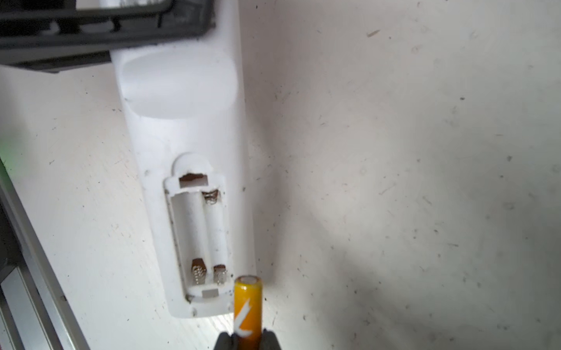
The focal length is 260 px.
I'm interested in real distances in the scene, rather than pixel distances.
Calculate the distance from the point at (x=21, y=217) to the point at (x=519, y=6). Roughly is fine.
Answer: ~39 cm
Tell me the depth offset from the point at (x=227, y=98) to the point at (x=473, y=160). Roughly is fine.
Answer: ~6 cm
How far is the point at (x=428, y=106) away from the point at (x=253, y=323)? Roughly is fine.
Answer: ~16 cm
What's the distance to the point at (x=428, y=106) from the camera position? Roughly is fine.
Answer: ~17 cm
how far away is the point at (x=519, y=6) from the camera in this shot
Roughly is fine.
Answer: ~18 cm
How far from the camera would you say the point at (x=21, y=217) is? Roughly is fine.
Answer: ~20 cm
